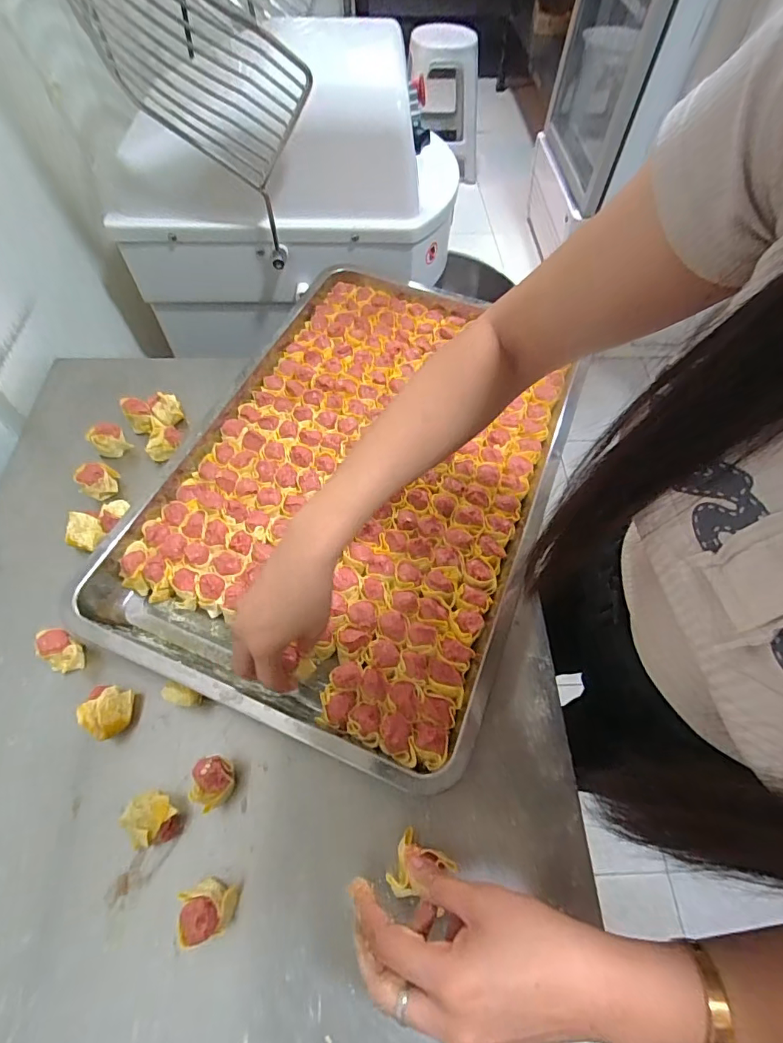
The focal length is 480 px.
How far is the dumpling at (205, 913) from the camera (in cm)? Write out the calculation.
Edge pixels: (210, 877), (210, 940)
Physical size ≈ 4.7 cm
Apparent size = 940 - 877 = 63 px
Distance = focal length × physical size / apparent size = 480 × 4.7 / 63 = 35.8 cm
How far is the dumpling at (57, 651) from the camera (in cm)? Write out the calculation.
Edge pixels: (38, 632), (81, 670)
Physical size ≈ 5.4 cm
Apparent size = √((81 - 38)² + (670 - 632)²) = 57 px
Distance = focal length × physical size / apparent size = 480 × 5.4 / 57 = 45.5 cm
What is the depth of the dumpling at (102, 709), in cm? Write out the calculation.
Edge pixels: (76, 712), (135, 712)
Physical size ≈ 5.2 cm
Apparent size = 135 - 76 = 59 px
Distance = focal length × physical size / apparent size = 480 × 5.2 / 59 = 42.3 cm
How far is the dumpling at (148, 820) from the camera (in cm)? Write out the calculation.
Edge pixels: (127, 833), (177, 804)
Physical size ≈ 4.6 cm
Apparent size = √((177 - 127)² + (833 - 804)²) = 58 px
Distance = focal length × physical size / apparent size = 480 × 4.6 / 58 = 38.1 cm
